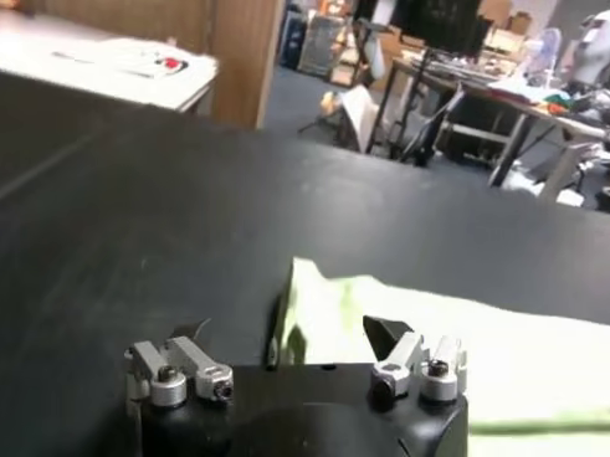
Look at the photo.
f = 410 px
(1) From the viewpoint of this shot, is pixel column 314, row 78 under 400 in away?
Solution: yes
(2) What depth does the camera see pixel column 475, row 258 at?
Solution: 16.5 in
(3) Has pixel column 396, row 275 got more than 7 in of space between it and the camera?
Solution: yes
